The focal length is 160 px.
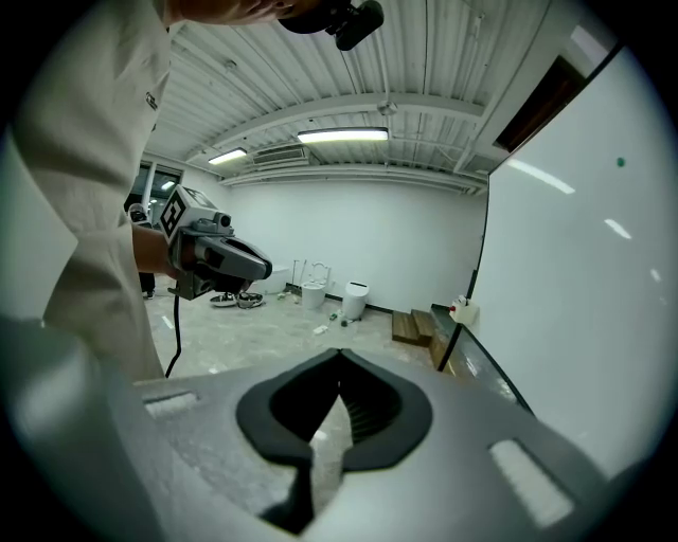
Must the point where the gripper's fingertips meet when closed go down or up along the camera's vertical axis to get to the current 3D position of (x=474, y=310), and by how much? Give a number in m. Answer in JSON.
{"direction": "down", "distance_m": 0.149}

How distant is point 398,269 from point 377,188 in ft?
5.37

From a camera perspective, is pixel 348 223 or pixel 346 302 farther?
pixel 348 223

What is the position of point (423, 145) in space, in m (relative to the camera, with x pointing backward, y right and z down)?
(-1.953, 1.318, -1.965)

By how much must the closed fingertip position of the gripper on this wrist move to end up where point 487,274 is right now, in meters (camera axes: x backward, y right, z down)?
(-0.510, 0.738, -0.031)

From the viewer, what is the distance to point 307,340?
1818 mm

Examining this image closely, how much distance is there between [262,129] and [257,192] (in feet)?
7.11

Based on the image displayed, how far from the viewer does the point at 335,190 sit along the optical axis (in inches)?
123.99

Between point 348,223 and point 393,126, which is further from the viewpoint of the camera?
point 348,223

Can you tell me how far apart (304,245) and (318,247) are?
1.118ft

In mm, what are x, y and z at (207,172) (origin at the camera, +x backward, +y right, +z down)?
(-3272, -3707, -2763)

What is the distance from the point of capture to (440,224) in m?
2.63

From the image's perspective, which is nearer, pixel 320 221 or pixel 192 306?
pixel 192 306

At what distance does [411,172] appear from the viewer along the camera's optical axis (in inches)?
90.03

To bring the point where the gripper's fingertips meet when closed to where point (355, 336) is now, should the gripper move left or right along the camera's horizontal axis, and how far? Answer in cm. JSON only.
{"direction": "right", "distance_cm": 22.8}

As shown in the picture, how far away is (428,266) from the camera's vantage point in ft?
9.09

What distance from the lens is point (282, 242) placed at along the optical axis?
3.64 metres

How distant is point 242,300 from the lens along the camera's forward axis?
2.32 meters

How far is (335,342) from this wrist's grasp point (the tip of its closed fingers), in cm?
195.1

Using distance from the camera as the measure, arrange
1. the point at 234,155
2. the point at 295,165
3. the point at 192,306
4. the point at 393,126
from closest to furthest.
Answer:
the point at 393,126 < the point at 192,306 < the point at 234,155 < the point at 295,165

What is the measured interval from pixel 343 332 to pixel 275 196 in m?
3.49

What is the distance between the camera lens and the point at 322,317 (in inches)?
98.48

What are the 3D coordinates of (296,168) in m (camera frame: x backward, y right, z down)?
(-2.870, -0.880, -2.072)

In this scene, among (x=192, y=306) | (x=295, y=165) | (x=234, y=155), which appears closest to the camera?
(x=192, y=306)

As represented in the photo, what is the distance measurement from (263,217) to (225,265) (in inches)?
167.17

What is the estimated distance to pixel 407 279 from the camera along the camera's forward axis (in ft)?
9.56

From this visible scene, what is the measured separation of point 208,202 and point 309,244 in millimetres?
3282
